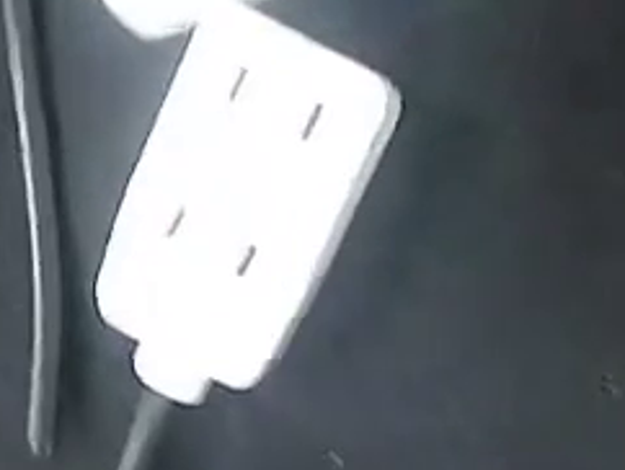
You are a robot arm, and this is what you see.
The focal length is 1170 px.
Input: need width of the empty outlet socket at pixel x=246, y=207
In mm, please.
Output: Somewhere near 33 mm.
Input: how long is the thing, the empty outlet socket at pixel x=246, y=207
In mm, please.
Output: My estimate is 59 mm.
